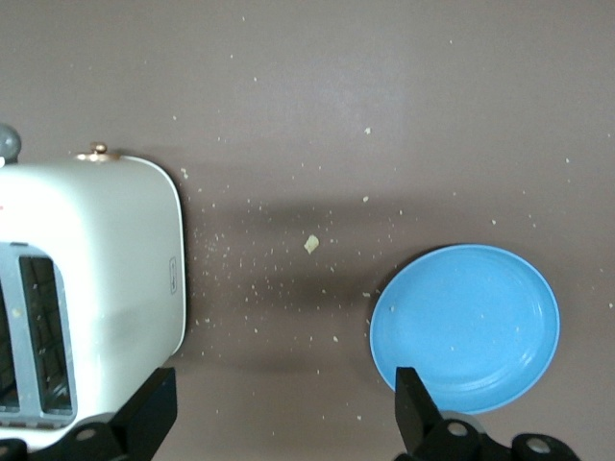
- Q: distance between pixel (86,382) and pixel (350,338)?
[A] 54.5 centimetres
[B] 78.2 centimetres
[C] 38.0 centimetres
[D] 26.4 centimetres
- [D] 26.4 centimetres
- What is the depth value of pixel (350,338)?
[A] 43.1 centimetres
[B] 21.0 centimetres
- [A] 43.1 centimetres
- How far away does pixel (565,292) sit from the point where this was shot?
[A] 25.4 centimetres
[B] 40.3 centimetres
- [B] 40.3 centimetres
